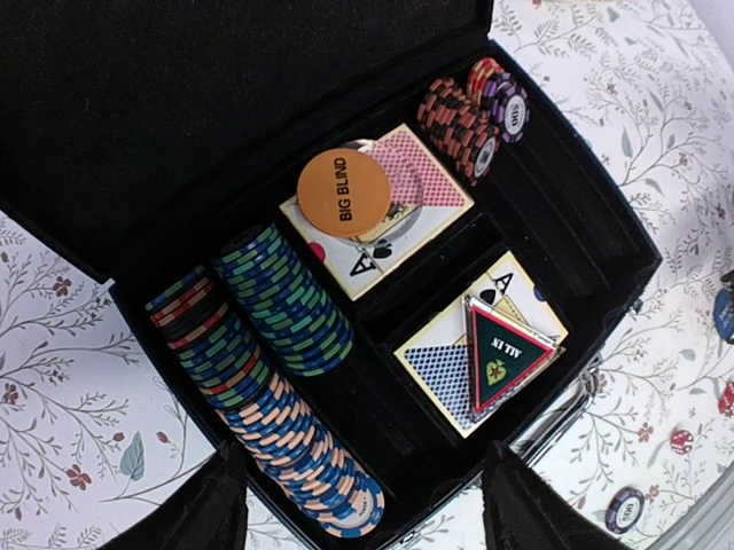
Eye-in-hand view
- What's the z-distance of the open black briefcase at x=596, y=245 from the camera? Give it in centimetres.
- 24.2 cm
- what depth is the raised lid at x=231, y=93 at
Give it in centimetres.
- 16.5 cm
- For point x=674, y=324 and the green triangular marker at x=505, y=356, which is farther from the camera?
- point x=674, y=324
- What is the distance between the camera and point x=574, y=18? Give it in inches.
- 11.8 in
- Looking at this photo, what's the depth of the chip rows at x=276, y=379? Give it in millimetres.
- 183 mm
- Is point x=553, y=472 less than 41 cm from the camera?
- yes
